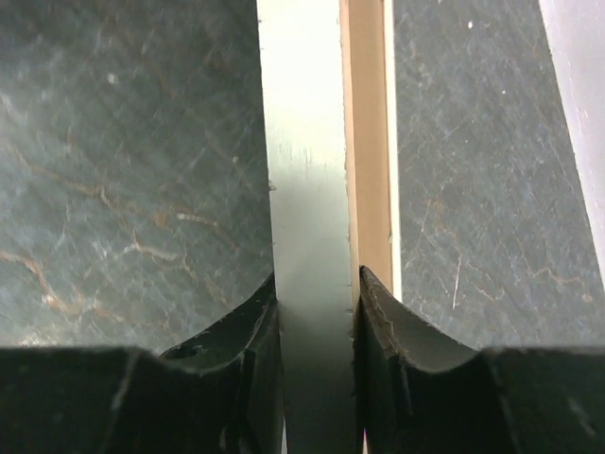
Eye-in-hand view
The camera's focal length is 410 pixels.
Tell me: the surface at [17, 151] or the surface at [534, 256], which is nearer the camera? the surface at [17, 151]
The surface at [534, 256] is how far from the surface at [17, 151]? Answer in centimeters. about 61.2 centimetres
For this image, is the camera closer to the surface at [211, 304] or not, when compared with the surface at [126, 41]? no
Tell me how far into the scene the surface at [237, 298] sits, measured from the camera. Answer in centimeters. about 36.0 centimetres
